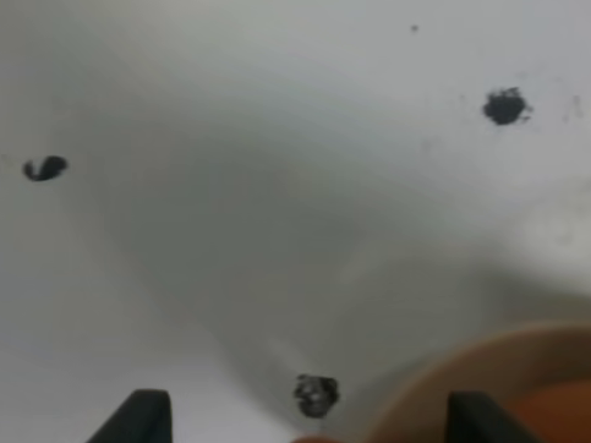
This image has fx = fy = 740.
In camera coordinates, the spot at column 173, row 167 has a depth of 164 mm.
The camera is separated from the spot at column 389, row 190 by 166 mm.
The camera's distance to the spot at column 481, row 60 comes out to 168 mm.
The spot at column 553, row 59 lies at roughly 169 mm from the camera.
